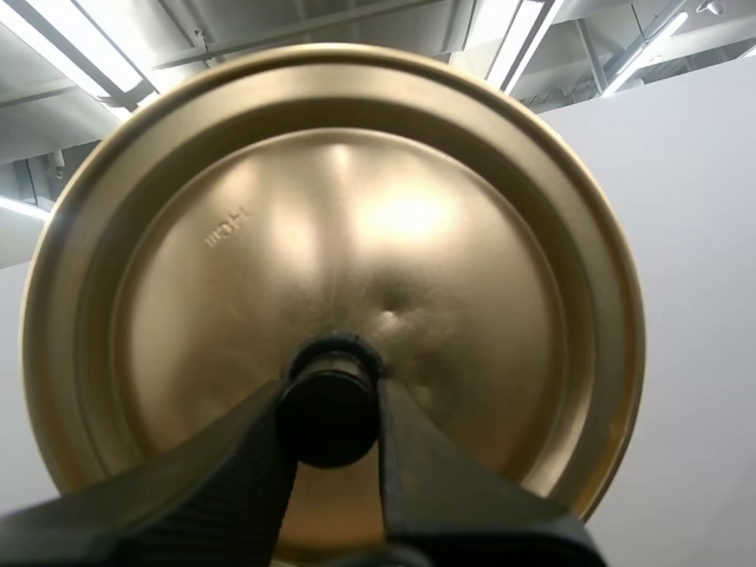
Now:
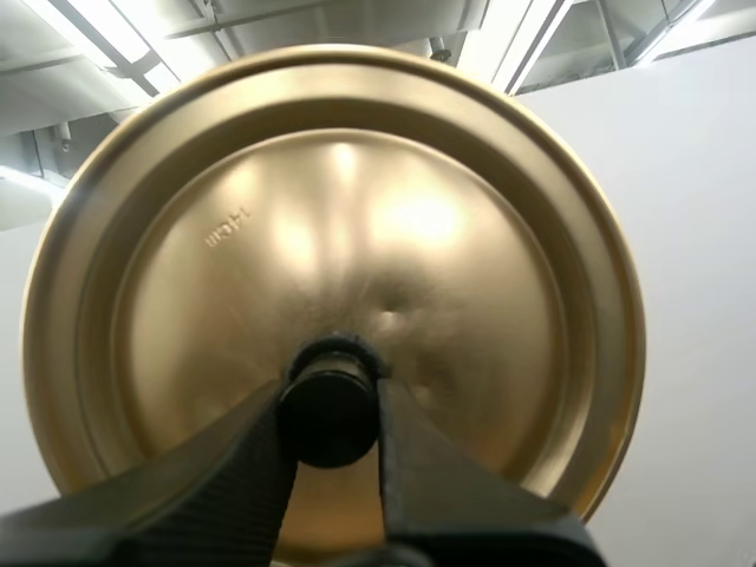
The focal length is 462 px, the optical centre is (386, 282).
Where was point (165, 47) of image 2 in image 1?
[158, 77]
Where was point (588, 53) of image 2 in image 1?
[570, 69]
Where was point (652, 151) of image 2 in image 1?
[616, 173]
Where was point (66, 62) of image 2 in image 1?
[60, 93]
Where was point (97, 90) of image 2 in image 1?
[91, 118]
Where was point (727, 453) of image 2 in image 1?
[698, 450]
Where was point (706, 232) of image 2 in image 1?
[669, 245]
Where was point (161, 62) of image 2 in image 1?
[154, 90]
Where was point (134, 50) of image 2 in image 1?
[127, 80]
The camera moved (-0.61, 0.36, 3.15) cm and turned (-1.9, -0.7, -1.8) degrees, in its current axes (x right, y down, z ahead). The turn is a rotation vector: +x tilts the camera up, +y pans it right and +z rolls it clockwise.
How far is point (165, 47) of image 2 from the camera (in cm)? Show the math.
Same point in image 1: (158, 77)
Lens distortion: small
Corrected for the turn = (158, 77) rotated by (1.9, 0.7, 1.8) degrees = (168, 53)
Parallax in y = 53 − 47 = 6 px, too small to triangulate
Depth ≈ 177.4 cm
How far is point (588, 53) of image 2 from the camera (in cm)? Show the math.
Same point in image 1: (570, 69)
Lens distortion: small
Corrected for the turn = (570, 69) rotated by (1.9, 0.7, 1.8) degrees = (587, 55)
Parallax in y = 55 − 53 = 2 px, too small to triangulate
Depth ≈ 305.3 cm
